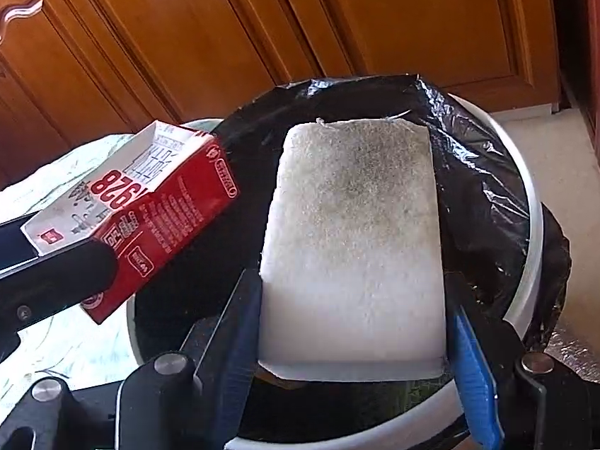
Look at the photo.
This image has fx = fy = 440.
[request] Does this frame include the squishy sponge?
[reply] Yes.
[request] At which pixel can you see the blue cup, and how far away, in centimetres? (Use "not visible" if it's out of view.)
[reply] not visible
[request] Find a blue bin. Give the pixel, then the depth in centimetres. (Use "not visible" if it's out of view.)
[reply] not visible
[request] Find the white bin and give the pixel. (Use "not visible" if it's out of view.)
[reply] 525,277
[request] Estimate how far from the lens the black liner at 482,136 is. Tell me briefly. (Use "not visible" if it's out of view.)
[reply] 19.2 cm from the camera.
